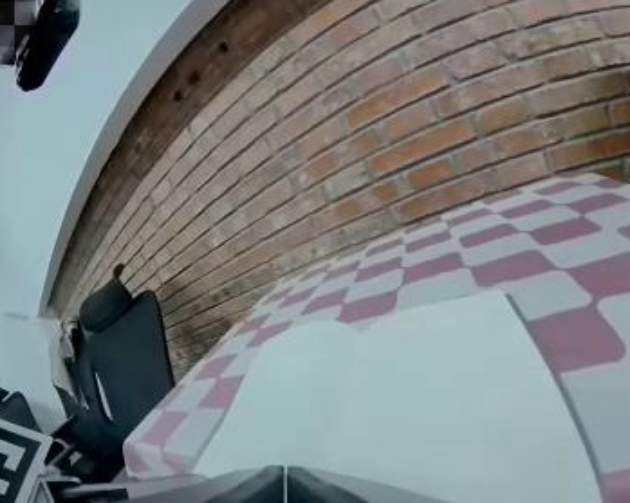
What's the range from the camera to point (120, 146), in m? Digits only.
0.856
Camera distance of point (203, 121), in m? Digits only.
0.733
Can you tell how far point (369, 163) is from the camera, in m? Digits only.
0.636
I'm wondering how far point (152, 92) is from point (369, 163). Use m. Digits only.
0.678
